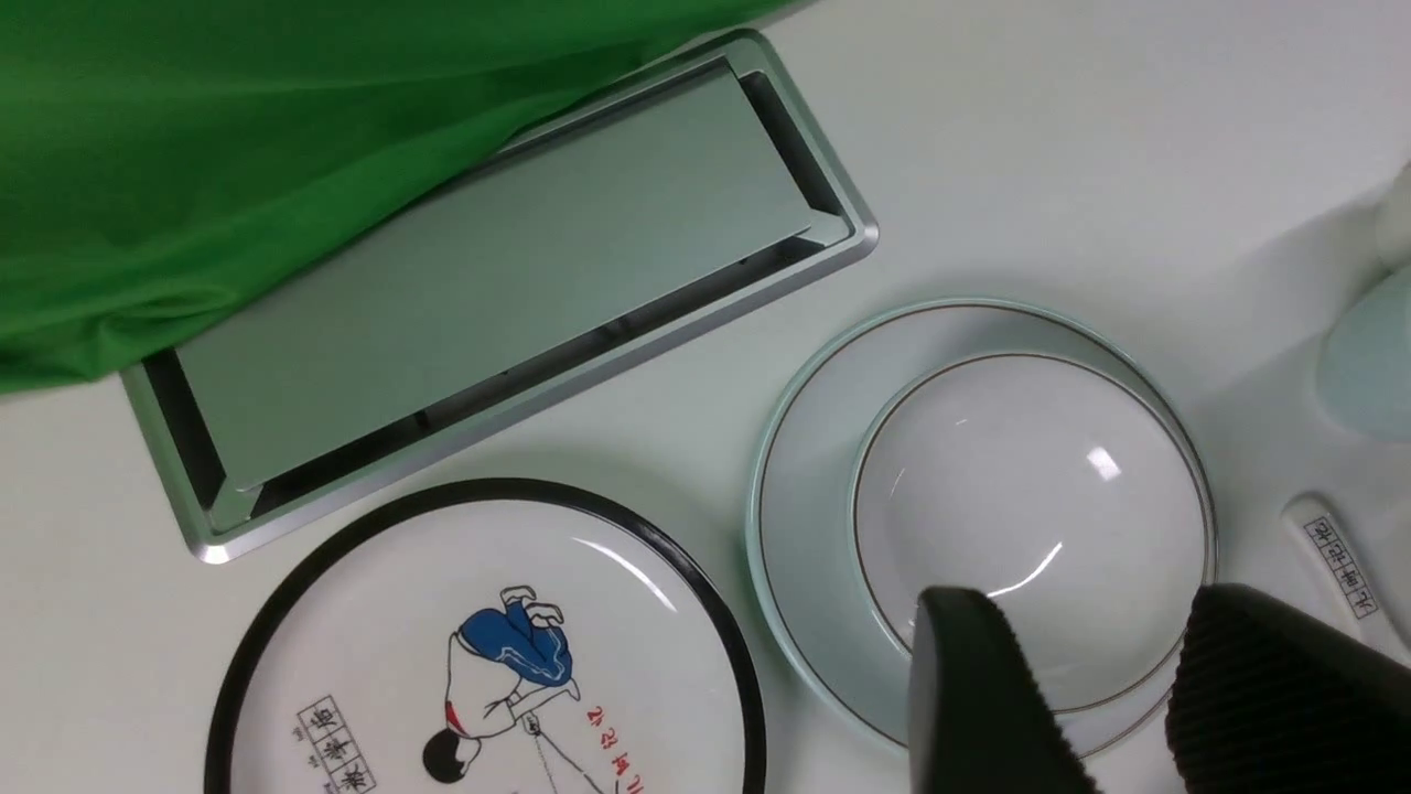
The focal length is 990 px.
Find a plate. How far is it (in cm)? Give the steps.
Pixel: (492, 648)
Opposite edges: (245, 636), (741, 636)
Span in the image = 741 - 245 = 496 px
True span ~ 16.9 cm
Distance = focal length * true span / span in the image = 990 * 16.9 / 496 = 33.7 cm
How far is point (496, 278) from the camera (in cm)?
39.7
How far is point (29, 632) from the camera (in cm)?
35.7
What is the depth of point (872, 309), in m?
0.411
